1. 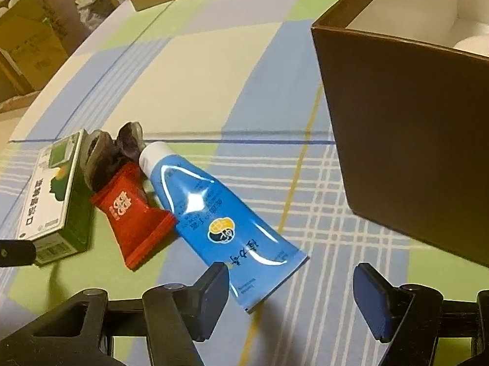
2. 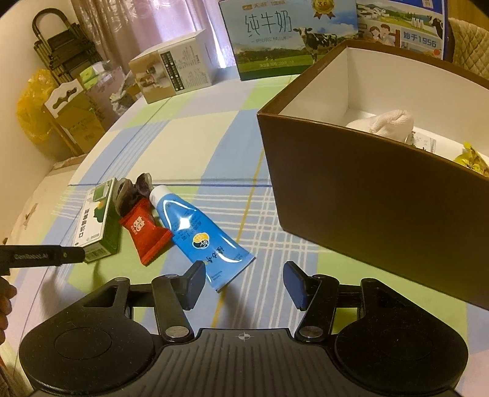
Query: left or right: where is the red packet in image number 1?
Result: Left.
